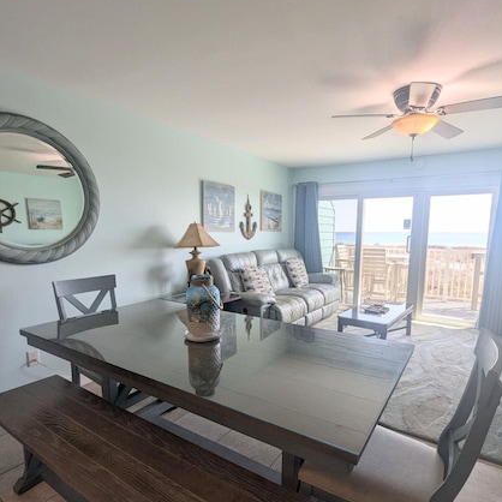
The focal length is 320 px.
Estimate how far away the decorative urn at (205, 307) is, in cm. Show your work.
Edge pixels: (203, 273), (206, 342)
Actual size: about 32.6 cm
Size in the image = sqrt((206 - 203)^2 + (342 - 273)^2) = 69 px
Distance from the camera = focal length * actual size / size in the image = 320 * 32.6 / 69 = 151.2 cm
